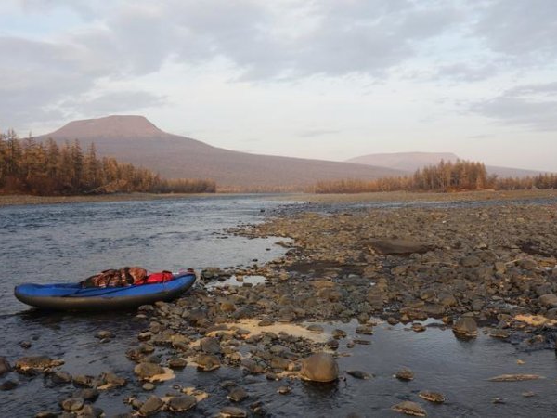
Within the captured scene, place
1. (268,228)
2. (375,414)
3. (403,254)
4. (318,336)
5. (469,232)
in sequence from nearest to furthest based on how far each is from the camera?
(375,414) < (318,336) < (403,254) < (469,232) < (268,228)

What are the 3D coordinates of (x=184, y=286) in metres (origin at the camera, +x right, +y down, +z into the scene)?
(-3.06, 2.52, 14.93)

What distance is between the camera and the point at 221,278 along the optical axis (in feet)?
60.5

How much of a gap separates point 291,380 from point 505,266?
12101 millimetres

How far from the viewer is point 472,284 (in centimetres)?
1549

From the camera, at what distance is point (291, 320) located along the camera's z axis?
12749 millimetres

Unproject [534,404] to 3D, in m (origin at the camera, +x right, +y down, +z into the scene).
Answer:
(4.37, 3.34, 7.83)

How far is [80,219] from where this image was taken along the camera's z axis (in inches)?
1903

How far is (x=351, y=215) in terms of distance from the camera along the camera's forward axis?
4570 cm

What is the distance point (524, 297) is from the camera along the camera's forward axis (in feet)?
45.8

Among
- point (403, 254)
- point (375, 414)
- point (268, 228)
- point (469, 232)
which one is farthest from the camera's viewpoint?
point (268, 228)

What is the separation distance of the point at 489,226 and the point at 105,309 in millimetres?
27130

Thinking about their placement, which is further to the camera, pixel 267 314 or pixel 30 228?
pixel 30 228

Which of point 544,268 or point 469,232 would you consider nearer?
point 544,268

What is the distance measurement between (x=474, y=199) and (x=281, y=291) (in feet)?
239

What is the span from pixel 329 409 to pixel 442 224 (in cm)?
2903

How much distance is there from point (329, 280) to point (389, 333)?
5.12 m

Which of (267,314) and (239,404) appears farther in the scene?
(267,314)

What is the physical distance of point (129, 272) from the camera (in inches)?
589

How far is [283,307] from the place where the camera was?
13530mm

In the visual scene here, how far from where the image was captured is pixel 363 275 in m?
17.9

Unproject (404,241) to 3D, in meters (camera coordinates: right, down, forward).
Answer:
(6.49, 1.66, 23.67)

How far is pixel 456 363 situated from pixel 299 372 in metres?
3.34
